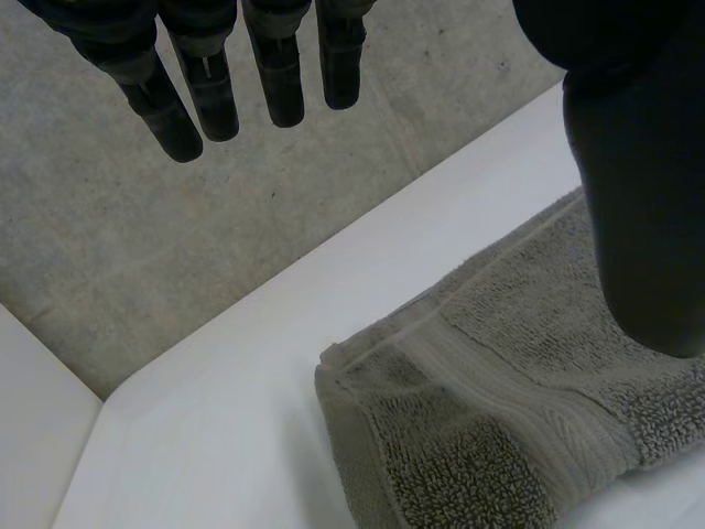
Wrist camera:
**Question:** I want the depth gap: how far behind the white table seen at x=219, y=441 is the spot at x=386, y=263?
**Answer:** The spot at x=386, y=263 is farther by 0.125 meters.

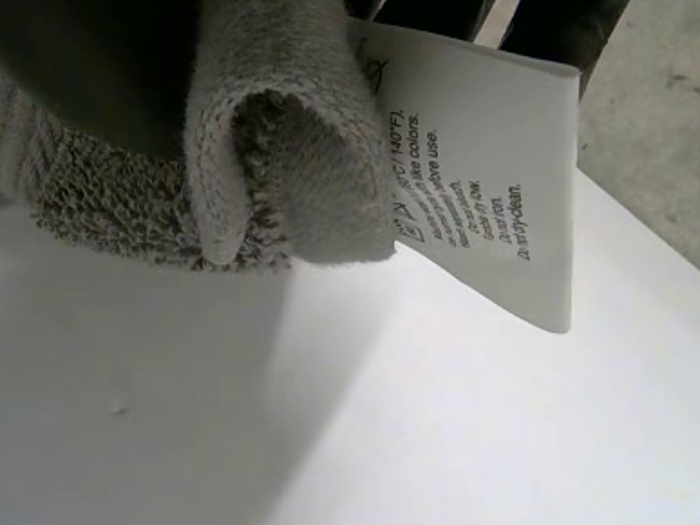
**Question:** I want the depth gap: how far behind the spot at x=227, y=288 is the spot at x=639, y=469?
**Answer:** The spot at x=639, y=469 is farther by 0.080 meters.

